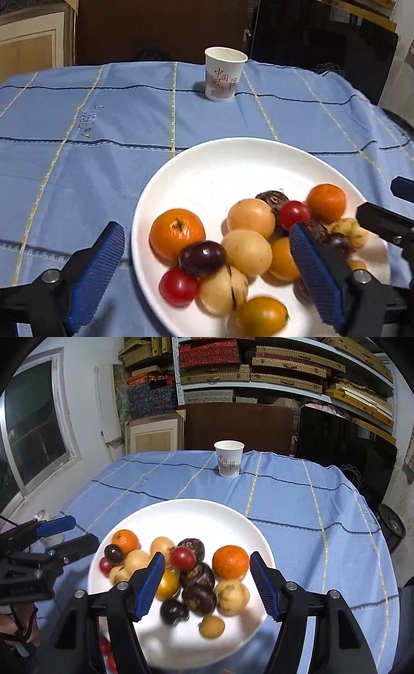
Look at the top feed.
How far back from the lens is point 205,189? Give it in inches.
10.6 in
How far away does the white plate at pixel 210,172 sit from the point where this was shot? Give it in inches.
11.0 in
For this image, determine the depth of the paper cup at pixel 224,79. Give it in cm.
40.0 cm
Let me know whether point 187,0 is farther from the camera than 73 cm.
yep
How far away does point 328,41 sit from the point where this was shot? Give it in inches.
44.4 in
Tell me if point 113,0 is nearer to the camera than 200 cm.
yep
